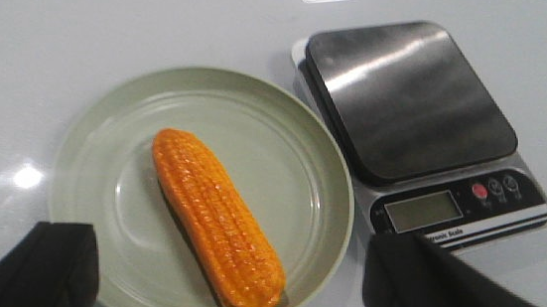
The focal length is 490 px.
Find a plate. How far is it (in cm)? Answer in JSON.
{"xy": [306, 170], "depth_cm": 35.9}
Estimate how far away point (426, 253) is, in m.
0.096
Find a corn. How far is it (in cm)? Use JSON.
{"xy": [215, 219], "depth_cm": 28.9}
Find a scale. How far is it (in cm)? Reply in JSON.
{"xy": [420, 116], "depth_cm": 36.9}
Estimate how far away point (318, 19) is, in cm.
46.1
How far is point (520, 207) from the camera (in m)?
0.358
